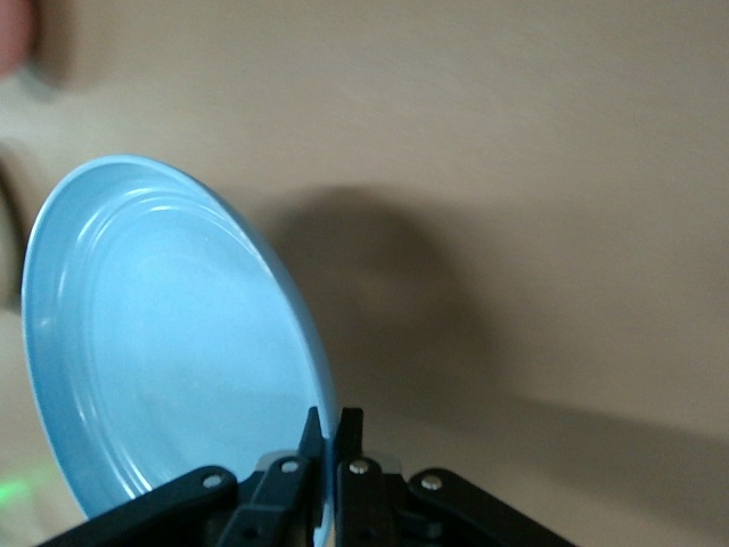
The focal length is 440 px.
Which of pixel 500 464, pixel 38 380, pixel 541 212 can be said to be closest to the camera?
pixel 541 212

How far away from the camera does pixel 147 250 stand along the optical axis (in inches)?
7.43

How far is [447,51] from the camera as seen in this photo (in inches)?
6.80

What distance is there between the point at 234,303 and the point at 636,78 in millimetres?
160

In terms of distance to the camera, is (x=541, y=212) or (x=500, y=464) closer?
(x=541, y=212)

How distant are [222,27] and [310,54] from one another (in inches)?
2.57

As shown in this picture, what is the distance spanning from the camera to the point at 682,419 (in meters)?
0.154

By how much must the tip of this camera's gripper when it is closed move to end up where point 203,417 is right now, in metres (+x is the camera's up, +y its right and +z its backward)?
(-0.003, -0.061, -0.029)

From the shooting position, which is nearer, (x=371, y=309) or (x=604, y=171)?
(x=604, y=171)

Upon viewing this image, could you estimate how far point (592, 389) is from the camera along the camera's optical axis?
0.168 m

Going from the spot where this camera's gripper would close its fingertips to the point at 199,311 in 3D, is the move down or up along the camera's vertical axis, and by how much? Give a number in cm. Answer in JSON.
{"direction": "up", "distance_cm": 4.5}

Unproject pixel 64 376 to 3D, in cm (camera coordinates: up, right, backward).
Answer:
(-5.2, -15.7, -22.6)

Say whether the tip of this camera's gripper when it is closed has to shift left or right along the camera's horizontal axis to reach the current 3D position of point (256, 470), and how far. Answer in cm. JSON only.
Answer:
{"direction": "left", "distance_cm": 2.0}

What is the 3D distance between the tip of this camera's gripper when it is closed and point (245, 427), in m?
0.043

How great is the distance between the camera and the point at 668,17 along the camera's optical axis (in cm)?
13.3

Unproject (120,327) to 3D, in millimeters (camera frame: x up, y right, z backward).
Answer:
(-25, -117, -208)

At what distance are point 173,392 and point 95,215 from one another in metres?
0.085

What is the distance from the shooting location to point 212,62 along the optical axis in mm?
247

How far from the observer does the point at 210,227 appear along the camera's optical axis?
16.8cm

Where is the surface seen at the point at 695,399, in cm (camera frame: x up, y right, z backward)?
(-4.3, 11.3, -15.1)

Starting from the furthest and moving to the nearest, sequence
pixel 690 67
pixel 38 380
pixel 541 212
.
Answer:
pixel 38 380 → pixel 541 212 → pixel 690 67

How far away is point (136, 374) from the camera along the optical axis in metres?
0.209

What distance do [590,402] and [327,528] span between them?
0.358 feet

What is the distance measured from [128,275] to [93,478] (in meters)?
0.116

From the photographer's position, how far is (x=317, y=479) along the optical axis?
0.402 feet

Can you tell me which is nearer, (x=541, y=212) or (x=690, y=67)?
(x=690, y=67)

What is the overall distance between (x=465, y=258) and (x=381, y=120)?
0.234 feet
